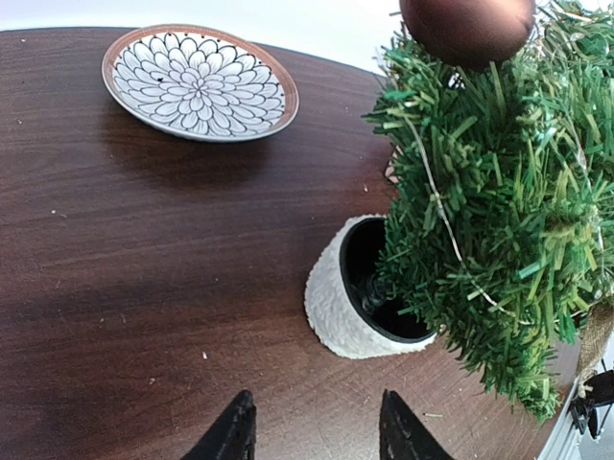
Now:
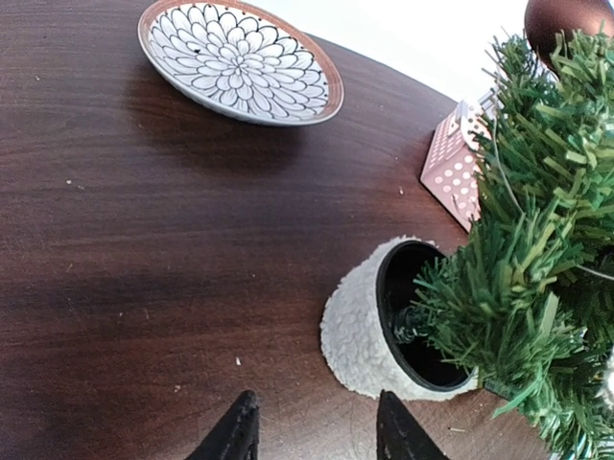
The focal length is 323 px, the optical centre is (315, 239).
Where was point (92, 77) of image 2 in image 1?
[67, 115]
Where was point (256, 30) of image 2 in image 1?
[216, 51]
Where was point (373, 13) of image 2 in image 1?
[334, 18]
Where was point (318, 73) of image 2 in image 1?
[276, 85]
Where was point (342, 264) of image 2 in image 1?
[303, 262]
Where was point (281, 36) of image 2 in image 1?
[240, 54]
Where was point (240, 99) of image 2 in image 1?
[200, 120]
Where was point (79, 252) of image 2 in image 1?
[65, 270]
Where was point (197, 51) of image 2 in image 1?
[160, 79]
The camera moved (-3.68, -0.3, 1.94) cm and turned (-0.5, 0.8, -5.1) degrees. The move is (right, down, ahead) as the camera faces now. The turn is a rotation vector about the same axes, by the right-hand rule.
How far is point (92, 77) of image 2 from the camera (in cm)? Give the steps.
In image 1: (67, 115)
Lens distortion: too large to triangulate
Estimated depth ≈ 19.5 cm
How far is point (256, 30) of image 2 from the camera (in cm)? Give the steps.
In image 1: (216, 51)
Lens distortion: too large to triangulate
Estimated depth ≈ 31.0 cm
